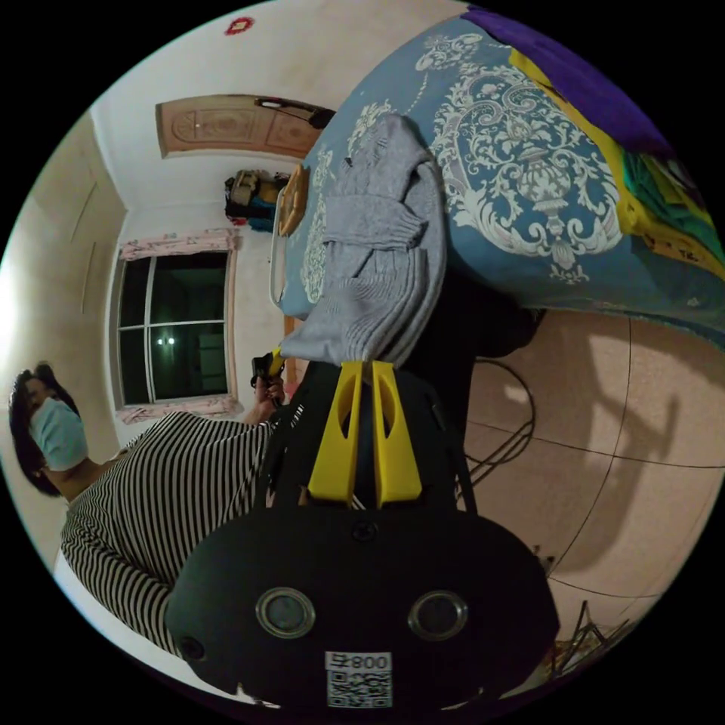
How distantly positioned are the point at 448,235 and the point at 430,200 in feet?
0.226

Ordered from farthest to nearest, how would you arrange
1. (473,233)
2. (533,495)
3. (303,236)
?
(303,236) → (533,495) → (473,233)

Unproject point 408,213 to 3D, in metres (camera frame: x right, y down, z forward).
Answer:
(0.073, -0.257, 0.290)

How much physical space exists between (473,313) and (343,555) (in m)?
0.333

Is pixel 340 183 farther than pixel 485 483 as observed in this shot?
No

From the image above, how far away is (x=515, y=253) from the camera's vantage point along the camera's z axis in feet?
0.647

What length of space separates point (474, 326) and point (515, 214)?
16.8 centimetres

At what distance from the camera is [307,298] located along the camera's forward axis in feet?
2.813

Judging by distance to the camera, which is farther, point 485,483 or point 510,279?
point 485,483

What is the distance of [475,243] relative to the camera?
0.760 ft

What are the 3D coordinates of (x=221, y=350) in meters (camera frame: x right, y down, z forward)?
(-2.269, -0.290, 2.895)

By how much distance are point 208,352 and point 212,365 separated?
8.84 inches

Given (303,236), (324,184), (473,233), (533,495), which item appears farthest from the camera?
(303,236)

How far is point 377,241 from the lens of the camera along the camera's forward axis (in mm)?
347

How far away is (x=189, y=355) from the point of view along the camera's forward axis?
2.660 metres

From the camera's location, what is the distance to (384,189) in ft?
1.113

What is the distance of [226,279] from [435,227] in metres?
3.575

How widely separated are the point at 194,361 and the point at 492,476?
3.839 metres

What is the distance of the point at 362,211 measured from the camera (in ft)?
1.334

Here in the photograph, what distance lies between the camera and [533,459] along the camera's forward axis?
0.569 m

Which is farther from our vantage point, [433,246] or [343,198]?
[343,198]

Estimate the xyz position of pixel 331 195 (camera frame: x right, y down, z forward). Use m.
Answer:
(-0.109, -0.574, 0.556)

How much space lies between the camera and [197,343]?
106.68 inches
